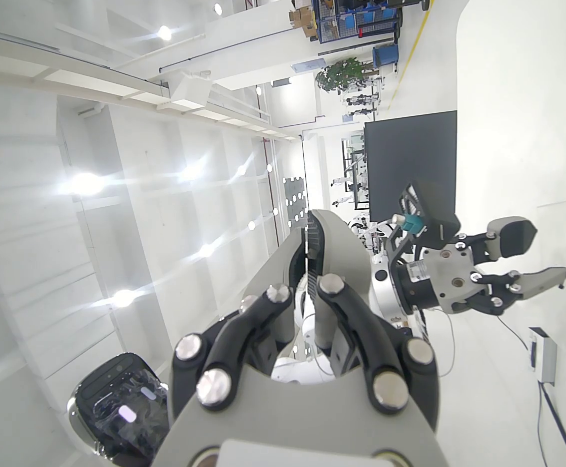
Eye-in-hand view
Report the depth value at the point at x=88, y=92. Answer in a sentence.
The range from the camera to the point at x=88, y=92 is 3.52 meters.
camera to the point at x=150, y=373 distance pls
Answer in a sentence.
Looking through the camera, the point at x=150, y=373 is about 0.56 meters away.
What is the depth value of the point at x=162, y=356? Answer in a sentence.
The depth of the point at x=162, y=356 is 4.08 meters.
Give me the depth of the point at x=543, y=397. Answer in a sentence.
The camera sees the point at x=543, y=397 at a depth of 1.11 meters.
